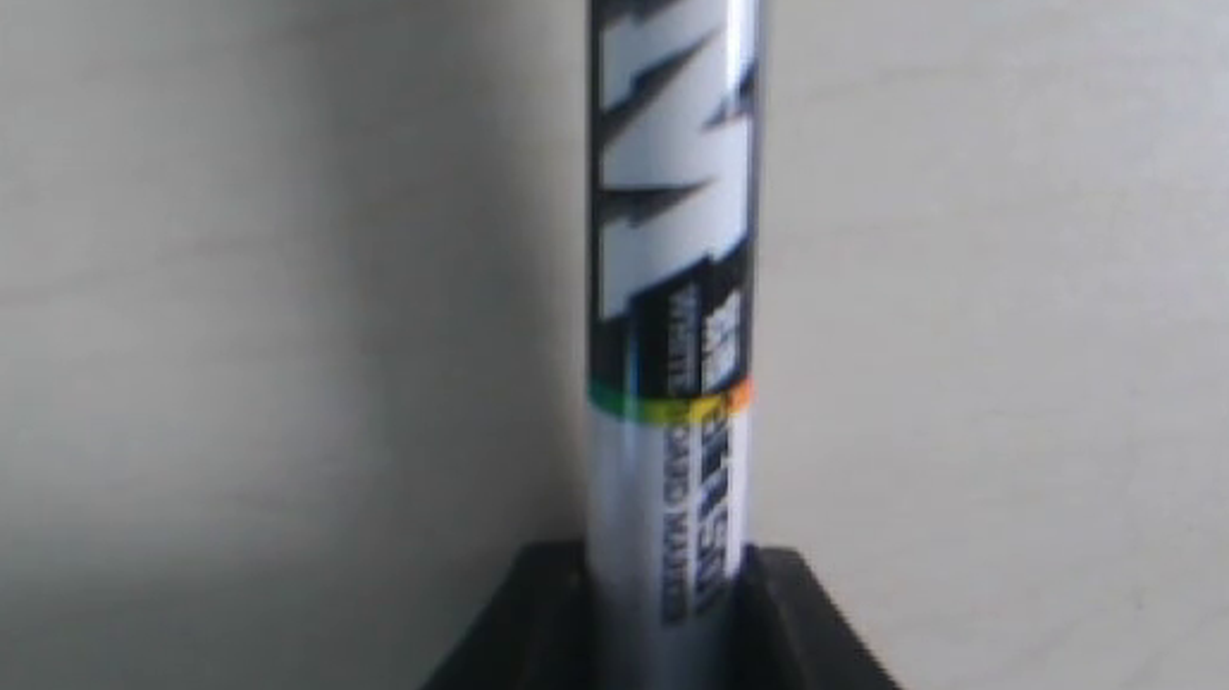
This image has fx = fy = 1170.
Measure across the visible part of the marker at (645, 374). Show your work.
Actual size ≈ 1.3 cm
Edges: (590, 374), (747, 375)
Apparent size = √((747 − 590)² + (375 − 374)²) = 157 px
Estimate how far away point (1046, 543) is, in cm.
13.7
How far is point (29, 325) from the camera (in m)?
0.103
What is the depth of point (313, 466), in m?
0.113
